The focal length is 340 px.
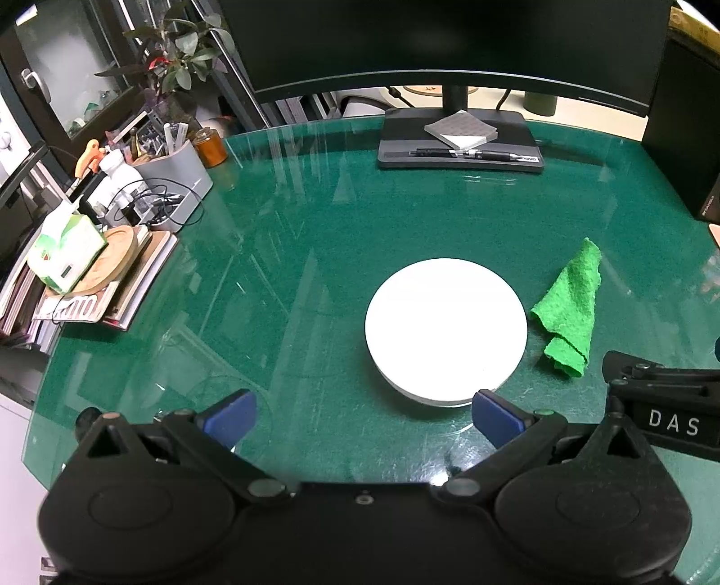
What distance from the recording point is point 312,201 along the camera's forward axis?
36.7 centimetres

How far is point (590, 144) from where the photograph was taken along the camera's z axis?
37.4 centimetres

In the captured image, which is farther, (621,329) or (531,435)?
(621,329)

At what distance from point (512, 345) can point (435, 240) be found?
150 millimetres

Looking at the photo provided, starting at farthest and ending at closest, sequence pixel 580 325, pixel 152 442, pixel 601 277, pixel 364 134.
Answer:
pixel 364 134, pixel 601 277, pixel 580 325, pixel 152 442

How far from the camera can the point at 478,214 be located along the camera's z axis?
0.32 m

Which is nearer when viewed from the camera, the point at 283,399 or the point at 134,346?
the point at 283,399

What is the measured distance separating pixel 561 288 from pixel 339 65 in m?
0.32

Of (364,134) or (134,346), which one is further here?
(364,134)

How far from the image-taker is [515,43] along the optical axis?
237 millimetres

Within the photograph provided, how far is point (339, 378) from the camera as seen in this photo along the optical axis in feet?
0.83

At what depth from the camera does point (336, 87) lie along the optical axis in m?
0.32

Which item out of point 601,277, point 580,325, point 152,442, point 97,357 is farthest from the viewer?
point 97,357

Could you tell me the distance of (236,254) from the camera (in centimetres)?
34.2

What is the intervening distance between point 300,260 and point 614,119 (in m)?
0.70

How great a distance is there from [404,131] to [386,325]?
1.025 feet

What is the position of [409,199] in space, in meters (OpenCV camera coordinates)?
(0.044, -0.120, 0.345)

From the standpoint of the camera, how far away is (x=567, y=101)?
515 millimetres

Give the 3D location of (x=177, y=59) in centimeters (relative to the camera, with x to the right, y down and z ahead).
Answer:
(-30.7, -40.6, 35.8)

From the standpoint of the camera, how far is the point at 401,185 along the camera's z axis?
0.36 meters

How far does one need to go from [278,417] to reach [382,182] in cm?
27.3

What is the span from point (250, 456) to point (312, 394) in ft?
0.23

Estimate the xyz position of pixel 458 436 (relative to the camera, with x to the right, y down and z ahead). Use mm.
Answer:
(63, 87, 217)
